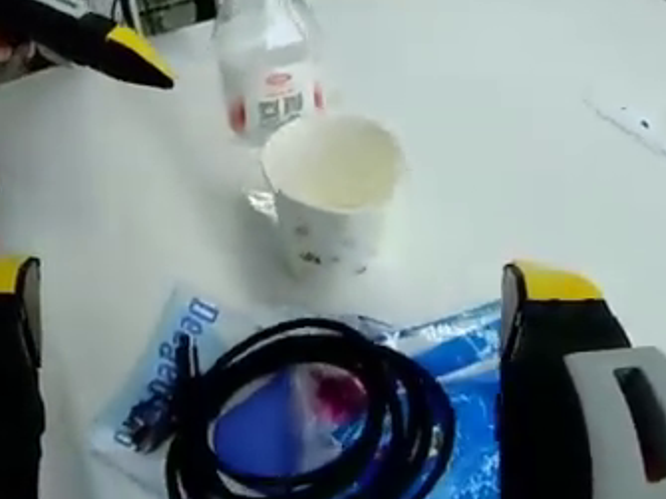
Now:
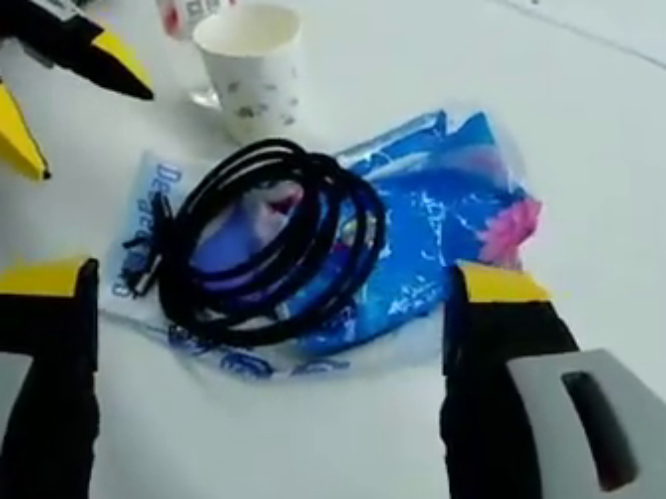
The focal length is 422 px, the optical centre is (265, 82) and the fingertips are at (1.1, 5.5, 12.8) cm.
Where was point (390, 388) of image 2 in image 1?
out of view
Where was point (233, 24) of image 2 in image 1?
[314, 161]
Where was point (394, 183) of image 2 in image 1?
[473, 389]
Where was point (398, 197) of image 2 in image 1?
[473, 404]
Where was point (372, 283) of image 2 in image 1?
out of view
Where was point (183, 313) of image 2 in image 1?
[198, 496]
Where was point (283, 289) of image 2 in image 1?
out of view
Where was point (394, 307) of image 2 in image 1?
out of view
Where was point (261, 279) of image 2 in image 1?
[296, 498]
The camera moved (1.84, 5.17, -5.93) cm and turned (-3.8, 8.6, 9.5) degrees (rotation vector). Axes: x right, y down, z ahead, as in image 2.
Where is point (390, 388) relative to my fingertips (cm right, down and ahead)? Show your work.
Match in image 1: out of view, so can't triangulate
Estimated depth ≈ 14.0 cm
Right of the camera ≈ 5.4 cm
Down from the camera ≈ 13.2 cm
From the fingertips = (right, down, depth) - fingertips = (5.4, 13.2, 14.0) - (1.1, 5.5, 12.8) = (4.3, 7.7, 1.2) cm
Would the fingertips close on that exact spot? no
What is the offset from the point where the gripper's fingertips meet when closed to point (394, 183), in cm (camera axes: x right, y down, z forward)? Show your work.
Match in image 1: (473, 389)
Lens distortion: too large to triangulate
Estimated depth ≈ 19.8 cm
Right of the camera ≈ 6.4 cm
Down from the camera ≈ 5.0 cm
From the fingertips = (right, down, depth) - fingertips = (6.4, 5.0, 19.8) - (1.1, 5.5, 12.8) = (5.3, -0.5, 7.0) cm
Would the fingertips close on that exact spot? no
